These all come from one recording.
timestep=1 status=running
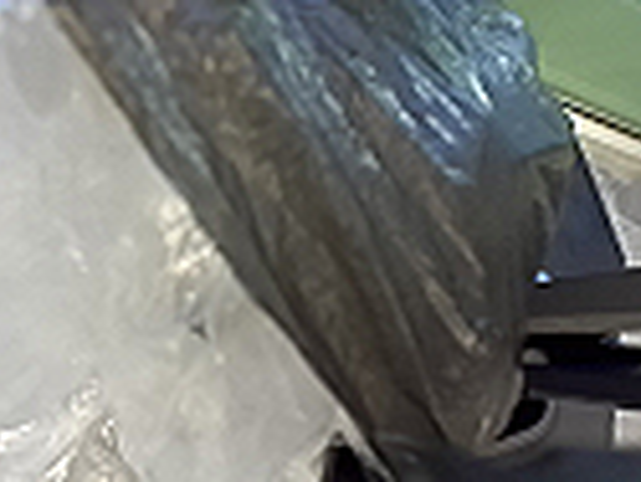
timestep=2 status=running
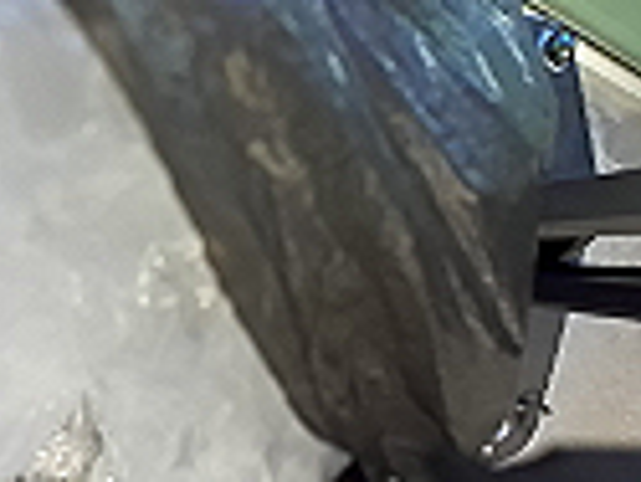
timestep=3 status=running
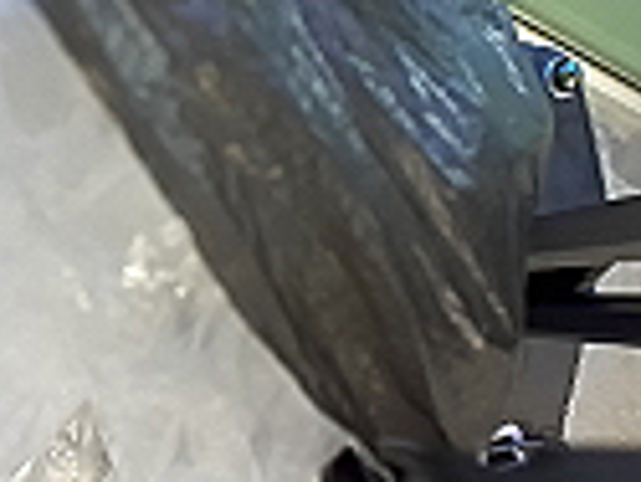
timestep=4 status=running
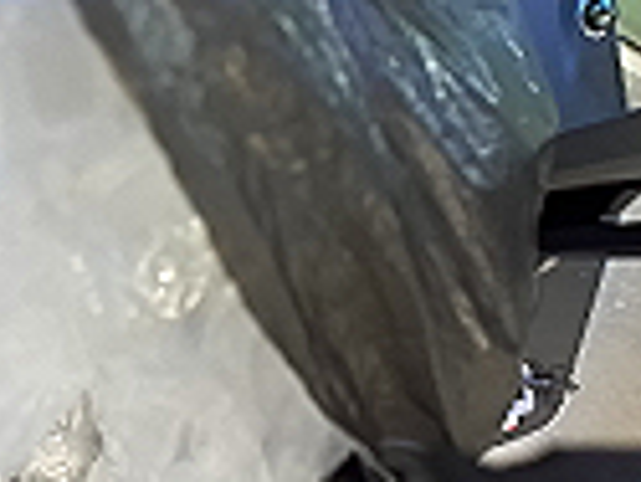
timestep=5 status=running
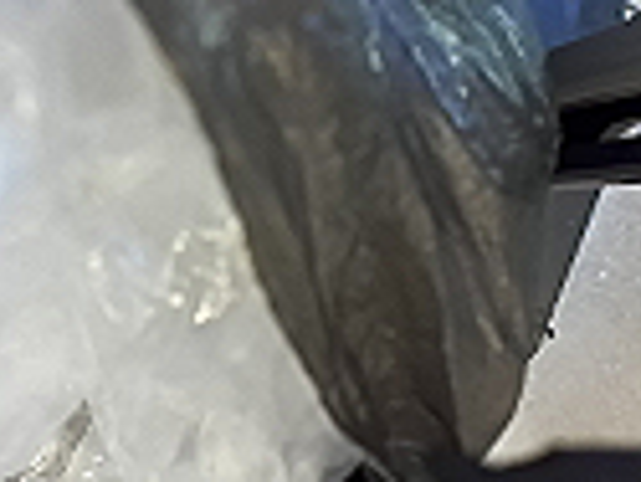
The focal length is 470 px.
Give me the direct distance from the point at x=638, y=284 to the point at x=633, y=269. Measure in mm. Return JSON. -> {"value_mm": 42}
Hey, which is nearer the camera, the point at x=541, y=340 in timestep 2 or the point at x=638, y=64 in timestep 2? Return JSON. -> {"value": "point at x=541, y=340 in timestep 2"}
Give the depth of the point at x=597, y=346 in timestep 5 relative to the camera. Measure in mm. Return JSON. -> {"value_mm": 1136}
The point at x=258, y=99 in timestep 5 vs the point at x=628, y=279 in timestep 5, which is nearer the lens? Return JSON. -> {"value": "point at x=258, y=99 in timestep 5"}
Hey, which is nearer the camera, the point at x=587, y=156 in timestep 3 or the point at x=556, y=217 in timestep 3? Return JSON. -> {"value": "point at x=556, y=217 in timestep 3"}
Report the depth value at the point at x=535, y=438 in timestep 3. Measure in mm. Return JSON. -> {"value_mm": 520}
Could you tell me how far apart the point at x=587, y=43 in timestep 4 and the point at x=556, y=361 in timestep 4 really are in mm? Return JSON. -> {"value_mm": 393}
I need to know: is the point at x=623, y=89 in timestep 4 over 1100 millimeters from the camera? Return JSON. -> {"value": false}
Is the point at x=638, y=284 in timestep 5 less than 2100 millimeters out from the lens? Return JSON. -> {"value": true}
